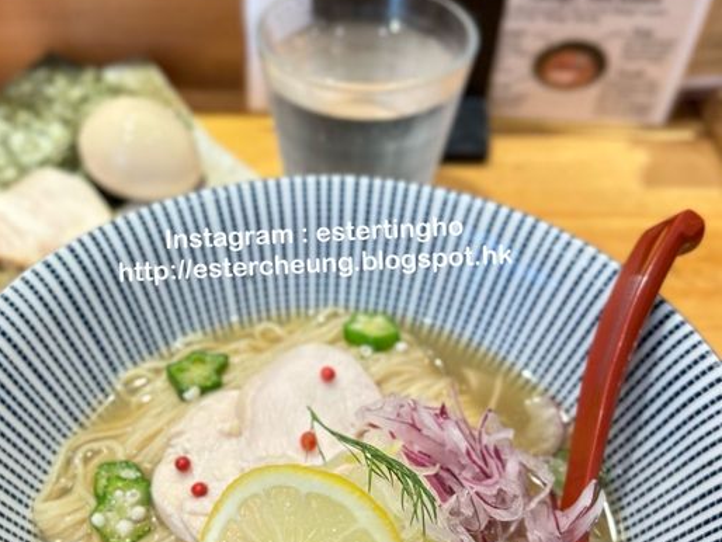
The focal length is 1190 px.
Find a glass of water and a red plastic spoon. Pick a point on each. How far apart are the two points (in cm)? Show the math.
Glass of water: at (364, 75), depth: about 44.5 cm
Red plastic spoon: at (580, 475), depth: about 32.8 cm
Offset across the image: about 15.0 cm
Depth offset = 44.5 - 32.8 = 11.7 cm
Straight-line distance = sqrt(offset across the image^2 + depth offset^2) = sqrt(15.0^2 + 11.7^2) = 19.0 cm
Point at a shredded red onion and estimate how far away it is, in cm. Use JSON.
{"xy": [485, 483], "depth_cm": 31.5}
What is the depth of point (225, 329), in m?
0.388
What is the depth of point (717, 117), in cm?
49.1
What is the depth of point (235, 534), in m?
0.304
